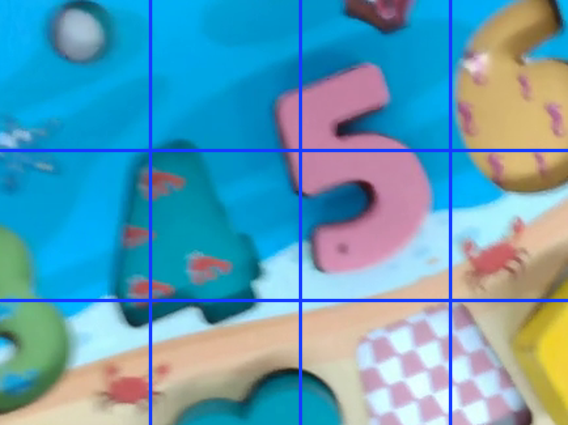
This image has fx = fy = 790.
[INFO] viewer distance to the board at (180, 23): 16.8 cm.
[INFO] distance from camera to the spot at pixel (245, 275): 17.6 cm.
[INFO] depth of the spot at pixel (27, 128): 17.1 cm.
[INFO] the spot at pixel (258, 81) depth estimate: 16.9 cm.
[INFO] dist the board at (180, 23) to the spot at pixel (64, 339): 7.1 cm.
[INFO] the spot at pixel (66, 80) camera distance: 17.0 cm.
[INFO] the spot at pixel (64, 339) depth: 17.5 cm.
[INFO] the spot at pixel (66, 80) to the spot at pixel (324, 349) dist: 7.9 cm.
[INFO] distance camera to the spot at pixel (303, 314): 17.4 cm.
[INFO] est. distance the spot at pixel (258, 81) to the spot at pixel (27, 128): 4.9 cm.
